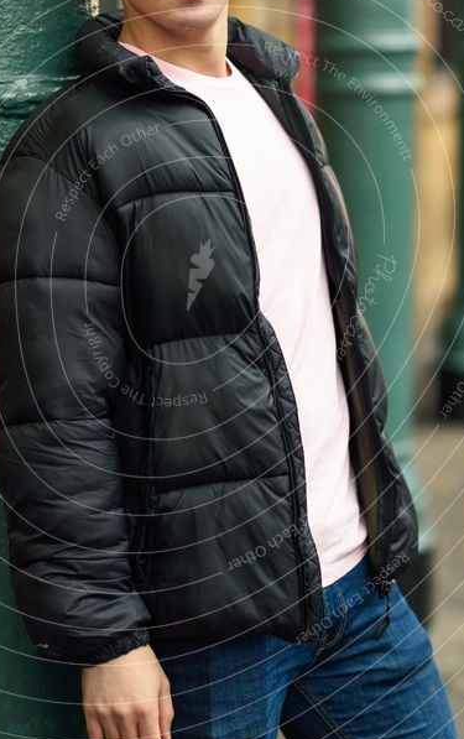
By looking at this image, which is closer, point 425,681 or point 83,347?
point 83,347

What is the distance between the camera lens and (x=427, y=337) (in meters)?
9.95

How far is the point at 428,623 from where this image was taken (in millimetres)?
5248

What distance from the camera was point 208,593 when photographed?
2.23m

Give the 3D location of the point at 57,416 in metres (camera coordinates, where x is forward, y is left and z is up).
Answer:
(2.11, 0.24, -0.06)

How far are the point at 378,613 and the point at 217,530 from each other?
1.37 feet

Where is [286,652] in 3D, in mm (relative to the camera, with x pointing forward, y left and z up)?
(2367, -83, -431)

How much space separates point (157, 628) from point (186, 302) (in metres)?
0.47

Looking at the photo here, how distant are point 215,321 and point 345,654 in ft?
2.06

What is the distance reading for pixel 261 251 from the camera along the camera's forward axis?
2340 mm

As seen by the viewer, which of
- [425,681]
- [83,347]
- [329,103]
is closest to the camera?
[83,347]

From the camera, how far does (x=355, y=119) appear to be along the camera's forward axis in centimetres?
489

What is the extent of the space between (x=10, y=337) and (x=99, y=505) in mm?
263

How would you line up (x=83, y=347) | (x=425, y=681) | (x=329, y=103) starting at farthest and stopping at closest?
(x=329, y=103)
(x=425, y=681)
(x=83, y=347)

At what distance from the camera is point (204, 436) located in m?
2.21

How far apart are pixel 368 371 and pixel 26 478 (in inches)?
26.2

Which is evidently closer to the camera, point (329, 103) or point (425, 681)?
point (425, 681)

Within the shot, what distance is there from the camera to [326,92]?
497cm

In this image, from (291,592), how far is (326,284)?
504mm

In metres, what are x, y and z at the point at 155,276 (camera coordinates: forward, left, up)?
(2.17, 0.11, 0.13)

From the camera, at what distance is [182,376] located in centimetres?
219

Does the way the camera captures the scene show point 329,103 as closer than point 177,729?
No

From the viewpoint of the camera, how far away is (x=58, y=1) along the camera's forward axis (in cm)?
225
